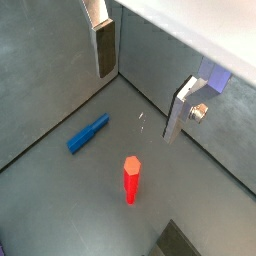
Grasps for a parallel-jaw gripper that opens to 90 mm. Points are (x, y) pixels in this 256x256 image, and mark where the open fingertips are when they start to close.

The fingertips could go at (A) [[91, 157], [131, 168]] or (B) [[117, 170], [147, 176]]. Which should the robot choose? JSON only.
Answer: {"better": "B", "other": "finger_hits_object"}

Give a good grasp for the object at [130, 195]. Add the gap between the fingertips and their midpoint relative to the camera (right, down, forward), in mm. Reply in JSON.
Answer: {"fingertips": [[117, 176], [145, 180]], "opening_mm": 42, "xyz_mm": [10, 54, 230]}

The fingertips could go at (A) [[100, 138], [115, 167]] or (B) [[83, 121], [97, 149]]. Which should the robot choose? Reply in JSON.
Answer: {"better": "B", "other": "misses"}

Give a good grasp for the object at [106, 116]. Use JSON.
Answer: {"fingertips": [[85, 125], [94, 146]]}

